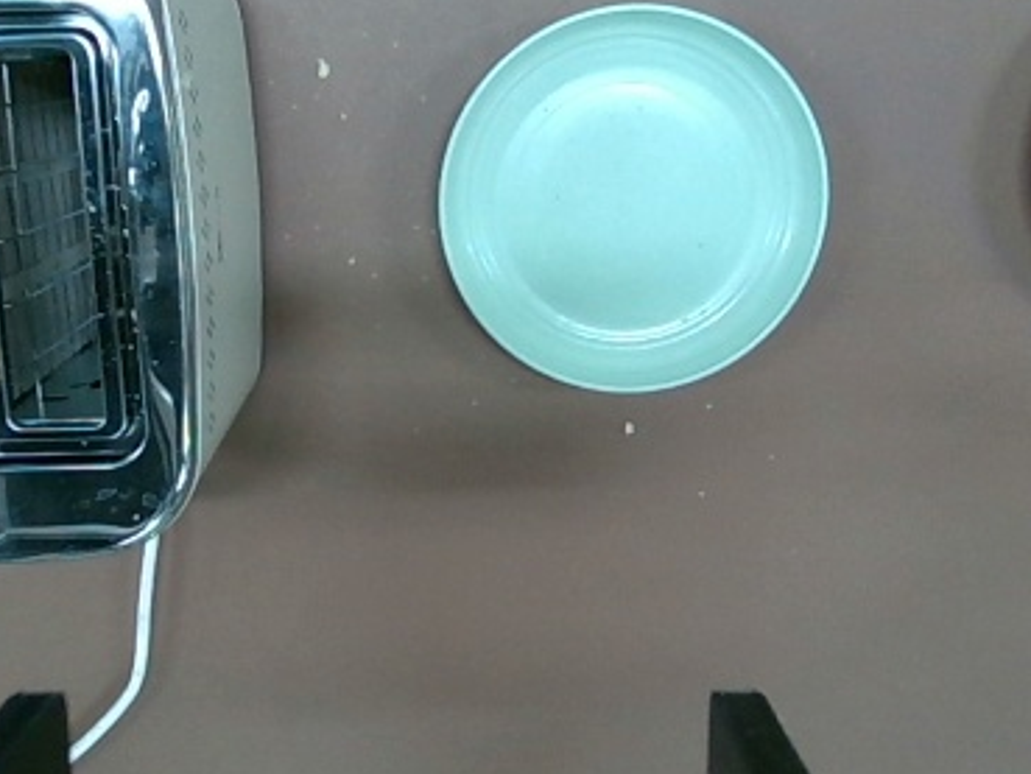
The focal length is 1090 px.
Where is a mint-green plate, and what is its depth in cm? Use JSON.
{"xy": [635, 194], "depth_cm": 56.9}
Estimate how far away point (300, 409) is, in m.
0.597
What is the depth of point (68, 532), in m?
0.414
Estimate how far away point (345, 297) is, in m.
0.584
